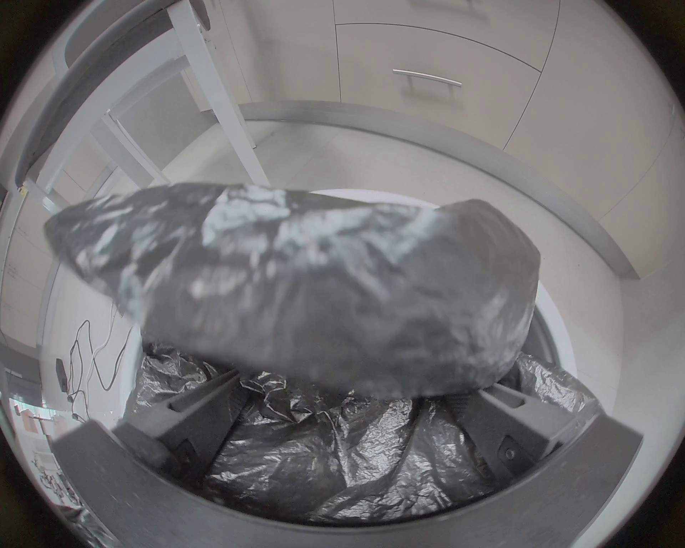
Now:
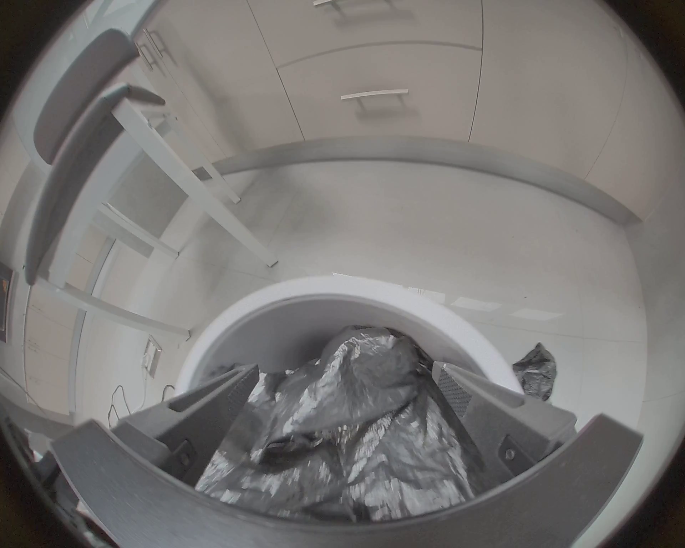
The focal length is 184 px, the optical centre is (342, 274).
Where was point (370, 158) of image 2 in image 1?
[400, 139]
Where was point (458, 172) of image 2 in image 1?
[483, 177]
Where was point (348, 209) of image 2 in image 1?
[369, 179]
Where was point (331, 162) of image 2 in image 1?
[360, 132]
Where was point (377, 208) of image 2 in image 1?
[399, 187]
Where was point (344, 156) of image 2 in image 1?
[375, 130]
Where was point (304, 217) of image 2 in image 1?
[321, 177]
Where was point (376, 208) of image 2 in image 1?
[398, 186]
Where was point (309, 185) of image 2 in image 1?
[333, 148]
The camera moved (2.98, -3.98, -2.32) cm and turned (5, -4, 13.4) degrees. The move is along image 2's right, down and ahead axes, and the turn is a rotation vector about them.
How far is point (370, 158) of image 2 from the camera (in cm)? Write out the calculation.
Same point in image 1: (400, 139)
Lens distortion: too large to triangulate
Depth ≈ 54.3 cm
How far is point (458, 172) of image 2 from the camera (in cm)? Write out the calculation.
Same point in image 1: (483, 177)
Lens distortion: too large to triangulate
Depth ≈ 44.2 cm
